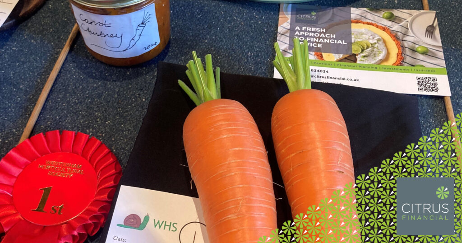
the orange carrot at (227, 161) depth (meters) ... 0.329
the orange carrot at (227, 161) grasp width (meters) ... 0.066
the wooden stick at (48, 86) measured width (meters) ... 0.008
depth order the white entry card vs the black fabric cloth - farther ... black fabric cloth
